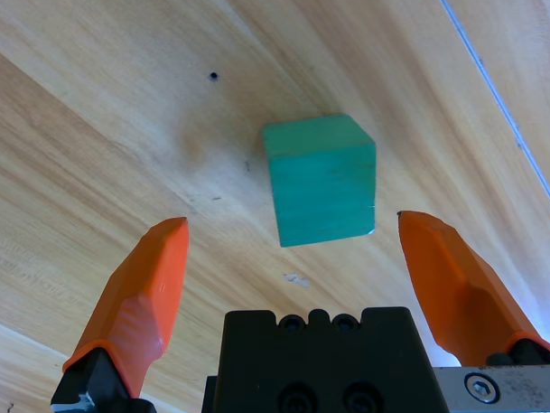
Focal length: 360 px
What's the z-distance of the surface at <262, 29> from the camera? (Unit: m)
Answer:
Estimated at 0.143 metres.
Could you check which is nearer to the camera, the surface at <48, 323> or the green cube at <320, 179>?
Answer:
I'd say the green cube at <320, 179>.
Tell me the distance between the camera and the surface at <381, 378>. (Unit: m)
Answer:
0.059 metres, roughly.
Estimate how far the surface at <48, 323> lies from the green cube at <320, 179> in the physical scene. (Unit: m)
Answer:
Close to 0.189 metres.
